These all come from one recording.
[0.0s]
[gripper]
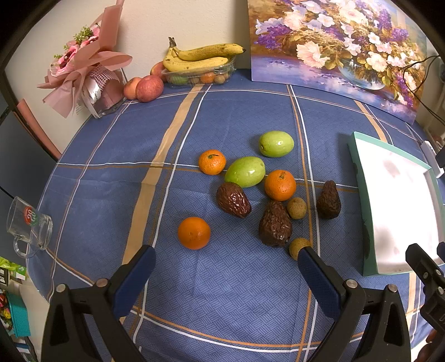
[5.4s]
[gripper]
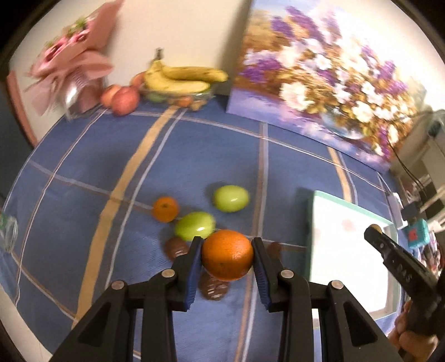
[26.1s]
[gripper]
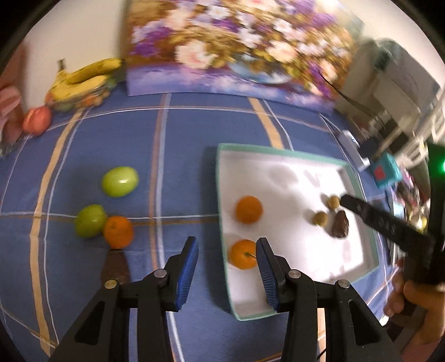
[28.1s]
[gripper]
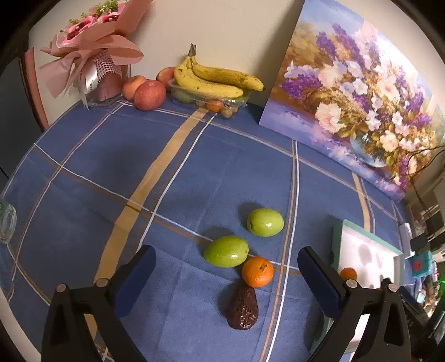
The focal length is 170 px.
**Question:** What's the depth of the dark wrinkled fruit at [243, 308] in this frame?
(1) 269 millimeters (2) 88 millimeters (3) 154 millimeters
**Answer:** 3

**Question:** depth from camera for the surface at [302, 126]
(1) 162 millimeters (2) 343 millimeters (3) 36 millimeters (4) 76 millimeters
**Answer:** 2

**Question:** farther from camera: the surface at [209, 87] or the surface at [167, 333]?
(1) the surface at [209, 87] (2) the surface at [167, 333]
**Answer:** 1

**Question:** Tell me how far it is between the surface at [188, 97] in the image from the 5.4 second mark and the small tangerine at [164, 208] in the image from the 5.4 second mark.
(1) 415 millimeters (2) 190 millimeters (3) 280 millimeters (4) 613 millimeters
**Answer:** 3

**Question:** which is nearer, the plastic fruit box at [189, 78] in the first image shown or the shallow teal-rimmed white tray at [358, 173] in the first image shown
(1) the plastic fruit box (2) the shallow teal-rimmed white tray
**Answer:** 2

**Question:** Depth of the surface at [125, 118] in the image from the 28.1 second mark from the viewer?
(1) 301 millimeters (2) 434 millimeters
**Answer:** 1

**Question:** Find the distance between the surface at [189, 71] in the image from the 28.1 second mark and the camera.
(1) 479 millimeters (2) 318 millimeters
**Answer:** 2

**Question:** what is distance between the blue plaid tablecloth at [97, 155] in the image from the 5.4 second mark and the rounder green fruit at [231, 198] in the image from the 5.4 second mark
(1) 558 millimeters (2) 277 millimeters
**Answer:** 2

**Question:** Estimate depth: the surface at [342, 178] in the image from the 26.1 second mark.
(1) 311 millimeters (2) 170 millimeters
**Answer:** 1

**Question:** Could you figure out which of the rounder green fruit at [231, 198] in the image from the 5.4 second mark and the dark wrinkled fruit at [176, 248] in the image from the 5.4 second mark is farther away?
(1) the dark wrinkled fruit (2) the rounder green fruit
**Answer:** 2

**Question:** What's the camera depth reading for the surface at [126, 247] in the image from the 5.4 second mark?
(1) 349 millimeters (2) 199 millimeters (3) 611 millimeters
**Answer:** 2

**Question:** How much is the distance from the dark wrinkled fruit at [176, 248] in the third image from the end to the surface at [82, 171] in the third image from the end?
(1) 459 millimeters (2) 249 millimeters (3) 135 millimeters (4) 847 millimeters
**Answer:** 2

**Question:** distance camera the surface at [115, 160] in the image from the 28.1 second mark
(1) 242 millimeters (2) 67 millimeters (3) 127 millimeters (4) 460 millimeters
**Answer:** 1

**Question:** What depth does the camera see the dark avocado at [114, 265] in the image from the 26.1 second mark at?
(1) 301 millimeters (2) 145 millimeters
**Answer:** 2

